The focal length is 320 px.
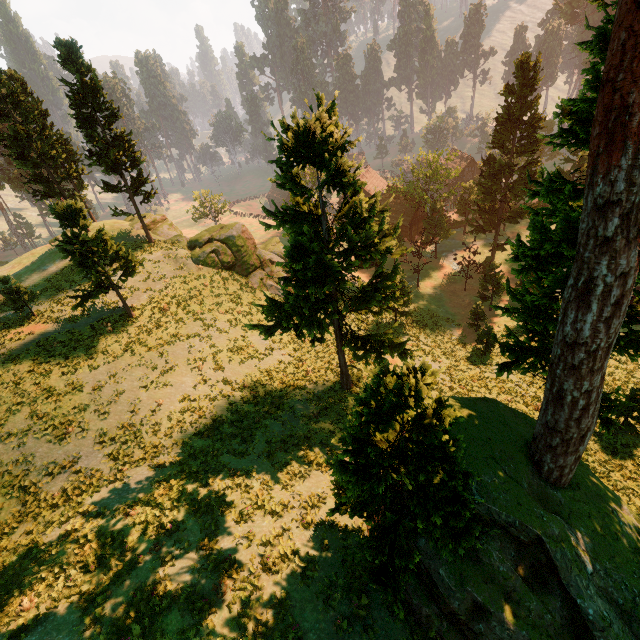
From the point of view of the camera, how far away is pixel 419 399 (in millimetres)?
7395

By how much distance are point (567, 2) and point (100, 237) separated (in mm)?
102265

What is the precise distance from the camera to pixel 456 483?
7594 millimetres

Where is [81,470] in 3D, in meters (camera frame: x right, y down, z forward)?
(-11.31, 7.14, 15.17)

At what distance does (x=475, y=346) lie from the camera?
32156mm

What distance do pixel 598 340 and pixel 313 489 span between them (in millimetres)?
11777

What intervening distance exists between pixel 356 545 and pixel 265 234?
64688 millimetres

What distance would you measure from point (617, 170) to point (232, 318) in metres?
25.5

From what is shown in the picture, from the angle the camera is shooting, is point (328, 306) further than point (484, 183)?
No

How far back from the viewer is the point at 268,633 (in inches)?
343

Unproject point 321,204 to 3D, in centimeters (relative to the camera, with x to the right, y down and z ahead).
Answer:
(7, -566, 1567)

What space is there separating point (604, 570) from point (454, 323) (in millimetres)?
28115

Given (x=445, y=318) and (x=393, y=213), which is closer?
(x=445, y=318)

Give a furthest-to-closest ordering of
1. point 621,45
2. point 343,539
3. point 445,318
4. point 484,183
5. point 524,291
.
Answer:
point 484,183 > point 445,318 > point 524,291 > point 343,539 > point 621,45

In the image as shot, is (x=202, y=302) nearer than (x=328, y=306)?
No

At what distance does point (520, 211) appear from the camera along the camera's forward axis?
133 feet

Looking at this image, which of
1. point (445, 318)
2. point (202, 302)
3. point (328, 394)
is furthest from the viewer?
point (445, 318)

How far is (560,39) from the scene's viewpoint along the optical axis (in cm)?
7881

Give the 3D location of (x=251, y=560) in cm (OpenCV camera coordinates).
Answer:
(-226, 795, 1058)

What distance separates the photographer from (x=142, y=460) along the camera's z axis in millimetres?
15883

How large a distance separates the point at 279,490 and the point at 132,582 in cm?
567

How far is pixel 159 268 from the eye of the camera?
29.1 m

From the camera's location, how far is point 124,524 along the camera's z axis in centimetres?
1204
